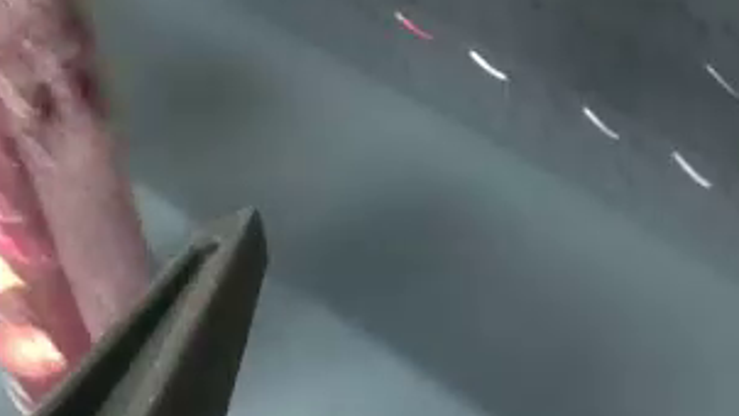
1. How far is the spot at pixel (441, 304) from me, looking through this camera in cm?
39.9
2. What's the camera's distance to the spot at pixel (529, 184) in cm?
46.9
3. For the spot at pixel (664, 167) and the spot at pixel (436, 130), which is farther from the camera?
spot at pixel (436, 130)
